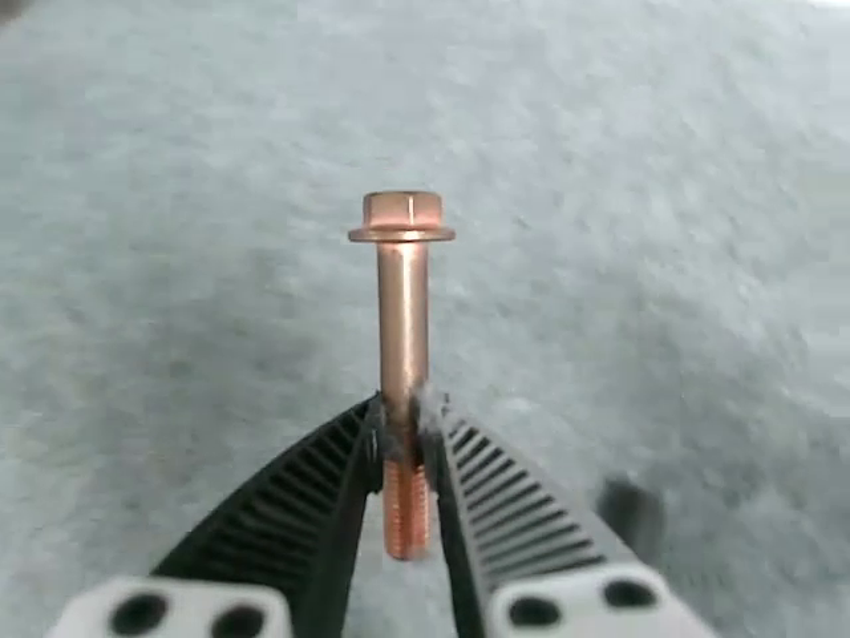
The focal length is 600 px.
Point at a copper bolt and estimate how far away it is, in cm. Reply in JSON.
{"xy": [403, 307], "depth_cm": 12.3}
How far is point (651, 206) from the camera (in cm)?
32.2
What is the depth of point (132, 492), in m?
0.273
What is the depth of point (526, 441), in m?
0.270
